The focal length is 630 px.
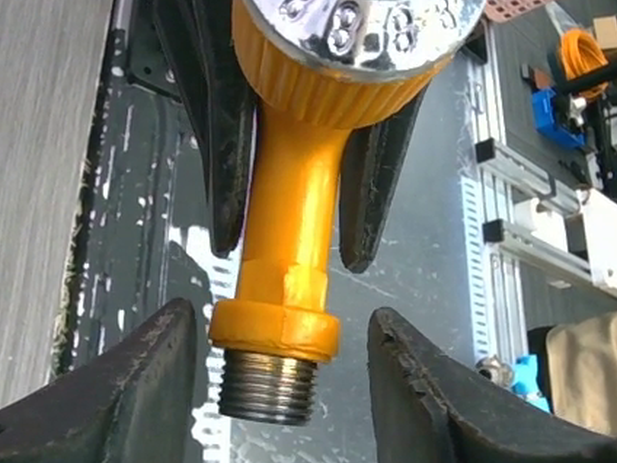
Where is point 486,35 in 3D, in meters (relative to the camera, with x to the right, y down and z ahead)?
(0.264, -0.290, 0.945)

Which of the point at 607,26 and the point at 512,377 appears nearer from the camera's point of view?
the point at 512,377

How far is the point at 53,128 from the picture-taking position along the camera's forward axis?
421mm

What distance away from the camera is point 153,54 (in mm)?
488

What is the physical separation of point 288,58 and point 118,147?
0.387m

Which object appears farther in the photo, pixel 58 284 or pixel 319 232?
pixel 58 284

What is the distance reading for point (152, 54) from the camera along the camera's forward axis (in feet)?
1.602

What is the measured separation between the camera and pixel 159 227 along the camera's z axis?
18.09 inches

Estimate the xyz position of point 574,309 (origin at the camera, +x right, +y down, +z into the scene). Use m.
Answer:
(0.400, 0.118, 0.960)

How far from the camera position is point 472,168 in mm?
812

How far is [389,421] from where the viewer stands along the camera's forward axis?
0.375 feet

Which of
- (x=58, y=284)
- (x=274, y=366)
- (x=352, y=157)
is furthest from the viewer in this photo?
(x=58, y=284)

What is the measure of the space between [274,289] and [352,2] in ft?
0.180

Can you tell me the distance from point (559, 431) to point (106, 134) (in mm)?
424

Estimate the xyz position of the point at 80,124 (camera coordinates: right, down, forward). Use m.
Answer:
(-0.160, -0.075, 0.437)

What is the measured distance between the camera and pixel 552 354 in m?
0.957

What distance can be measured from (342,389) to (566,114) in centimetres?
309.6

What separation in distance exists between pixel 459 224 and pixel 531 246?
0.427 ft

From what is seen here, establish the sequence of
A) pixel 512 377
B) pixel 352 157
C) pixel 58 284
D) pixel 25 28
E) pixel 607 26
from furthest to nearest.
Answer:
pixel 607 26, pixel 512 377, pixel 25 28, pixel 58 284, pixel 352 157

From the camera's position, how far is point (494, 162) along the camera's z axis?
2.726 ft

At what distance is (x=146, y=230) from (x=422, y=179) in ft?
1.222

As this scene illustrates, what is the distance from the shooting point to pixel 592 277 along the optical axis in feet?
3.053

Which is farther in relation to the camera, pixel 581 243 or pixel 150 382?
pixel 581 243
